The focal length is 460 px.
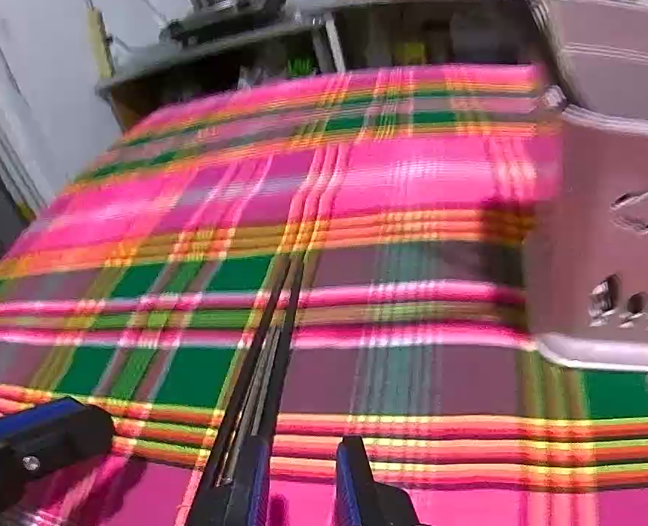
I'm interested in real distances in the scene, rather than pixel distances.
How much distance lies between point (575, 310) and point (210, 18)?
1292mm

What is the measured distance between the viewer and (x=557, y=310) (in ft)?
0.57

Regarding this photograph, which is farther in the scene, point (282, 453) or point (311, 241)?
point (311, 241)

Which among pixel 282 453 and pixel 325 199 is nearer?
pixel 282 453

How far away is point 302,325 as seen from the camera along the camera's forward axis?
0.23 meters

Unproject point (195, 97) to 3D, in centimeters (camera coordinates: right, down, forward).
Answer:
(-41.3, -56.3, 140.9)

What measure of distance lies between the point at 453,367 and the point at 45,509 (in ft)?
0.68

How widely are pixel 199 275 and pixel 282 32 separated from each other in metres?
1.03

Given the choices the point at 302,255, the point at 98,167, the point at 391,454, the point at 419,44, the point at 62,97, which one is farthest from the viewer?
the point at 419,44

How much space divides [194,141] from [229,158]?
0.311 feet

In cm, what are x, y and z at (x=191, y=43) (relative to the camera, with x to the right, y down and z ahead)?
(-37.7, -67.2, 121.6)

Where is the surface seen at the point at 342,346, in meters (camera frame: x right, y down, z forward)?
(0.009, 0.039, 0.212)

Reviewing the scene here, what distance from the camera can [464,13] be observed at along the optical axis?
50.25 inches

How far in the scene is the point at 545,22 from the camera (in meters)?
0.13

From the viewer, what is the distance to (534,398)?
16.7 cm

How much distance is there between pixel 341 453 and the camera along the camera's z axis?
111mm

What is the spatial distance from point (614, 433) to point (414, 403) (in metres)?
0.09

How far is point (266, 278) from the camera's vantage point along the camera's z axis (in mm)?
262

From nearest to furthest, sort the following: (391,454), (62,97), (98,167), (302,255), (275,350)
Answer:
(391,454), (275,350), (302,255), (98,167), (62,97)

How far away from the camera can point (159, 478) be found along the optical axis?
0.17 m

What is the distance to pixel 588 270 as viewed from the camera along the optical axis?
15.1 cm

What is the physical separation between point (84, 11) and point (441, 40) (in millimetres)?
1134

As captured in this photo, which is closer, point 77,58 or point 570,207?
point 570,207
